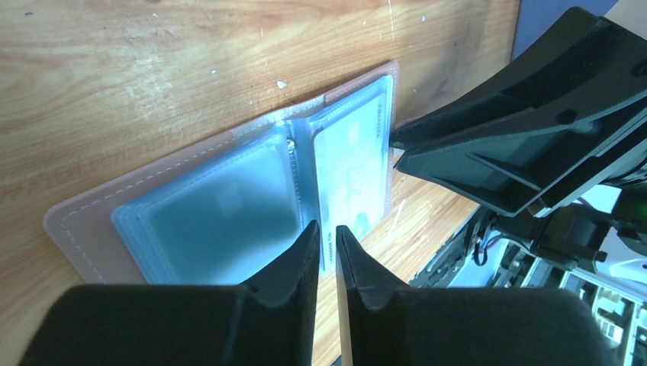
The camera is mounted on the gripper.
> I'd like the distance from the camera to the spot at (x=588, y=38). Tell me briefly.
It's roughly 16.7 centimetres from the lens.
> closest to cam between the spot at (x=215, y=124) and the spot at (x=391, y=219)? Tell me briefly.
It looks like the spot at (x=215, y=124) is nearer.
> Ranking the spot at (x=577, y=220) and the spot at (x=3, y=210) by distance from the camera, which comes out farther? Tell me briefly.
The spot at (x=577, y=220) is the more distant one.
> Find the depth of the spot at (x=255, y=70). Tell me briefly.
Close to 11.5 centimetres.
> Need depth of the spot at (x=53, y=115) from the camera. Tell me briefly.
I'd say 7.9 centimetres.
